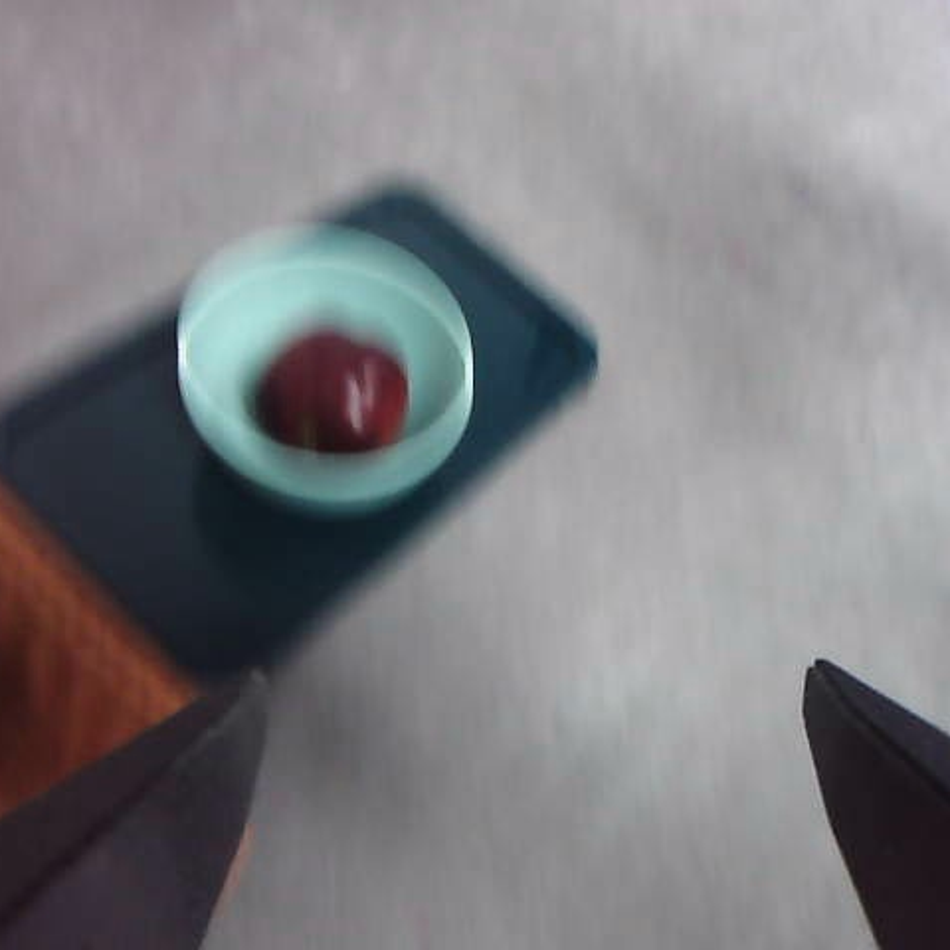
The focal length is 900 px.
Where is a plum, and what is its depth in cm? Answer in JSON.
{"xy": [333, 390], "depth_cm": 38.1}
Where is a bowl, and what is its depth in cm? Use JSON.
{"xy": [228, 329], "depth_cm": 40.0}
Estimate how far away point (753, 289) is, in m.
0.554
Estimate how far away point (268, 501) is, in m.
0.402
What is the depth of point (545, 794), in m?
0.370
